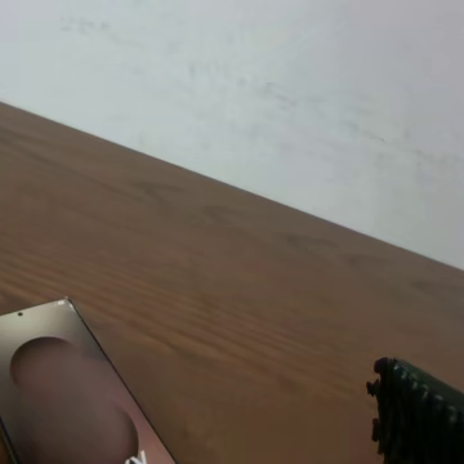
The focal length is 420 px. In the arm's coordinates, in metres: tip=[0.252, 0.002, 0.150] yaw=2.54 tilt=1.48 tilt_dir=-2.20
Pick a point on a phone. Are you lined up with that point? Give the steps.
Phone: pixel (71, 419)
Where the gripper would land if lowered vertically: below the image
Error right in the image ~ -0.015 m
Error up in the image ~ 0.087 m
Image right, in the arm's axes = (cos(yaw), sin(yaw)) = (cos(2.54), sin(2.54)) = (-0.824, 0.566)
Image up, in the arm's axes = (-sin(yaw), cos(yaw)) = (-0.566, -0.824)
Move = error right * image right + error up * image up = -0.015 * (-0.824, 0.566) + 0.087 * (-0.566, -0.824) = (-0.037, -0.080) m
Goal = tip + move = (0.252, 0.002) + (-0.037, -0.080) = (0.215, -0.078) m
Length of the move = sqrt((-0.037)**2 + (-0.080)**2) = 0.088 m
Lined up (within 0.02 m)? 0.088 >= 0.02, so no
